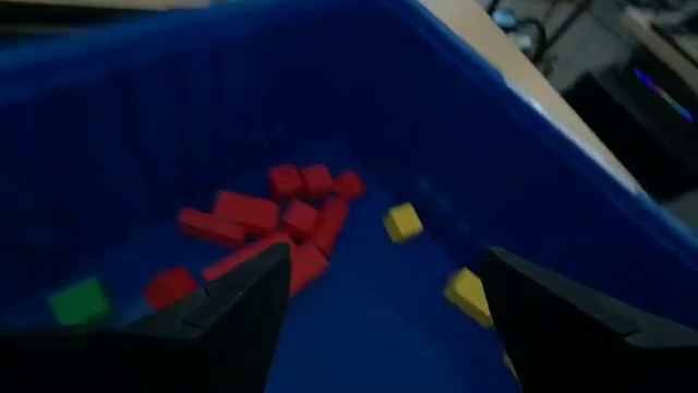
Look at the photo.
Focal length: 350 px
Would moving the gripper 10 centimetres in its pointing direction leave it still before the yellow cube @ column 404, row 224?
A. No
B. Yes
B
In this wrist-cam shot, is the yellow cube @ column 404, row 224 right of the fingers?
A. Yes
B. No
A
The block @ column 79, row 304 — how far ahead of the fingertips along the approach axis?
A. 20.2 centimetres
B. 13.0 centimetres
B
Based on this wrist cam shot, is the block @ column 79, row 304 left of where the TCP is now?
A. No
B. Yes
B
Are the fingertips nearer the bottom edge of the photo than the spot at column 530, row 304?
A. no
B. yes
A
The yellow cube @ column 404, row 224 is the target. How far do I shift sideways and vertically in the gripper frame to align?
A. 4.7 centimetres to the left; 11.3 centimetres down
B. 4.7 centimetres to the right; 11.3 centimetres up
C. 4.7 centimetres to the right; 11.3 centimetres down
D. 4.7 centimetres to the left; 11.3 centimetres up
C
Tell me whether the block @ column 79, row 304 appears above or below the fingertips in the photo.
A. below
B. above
A
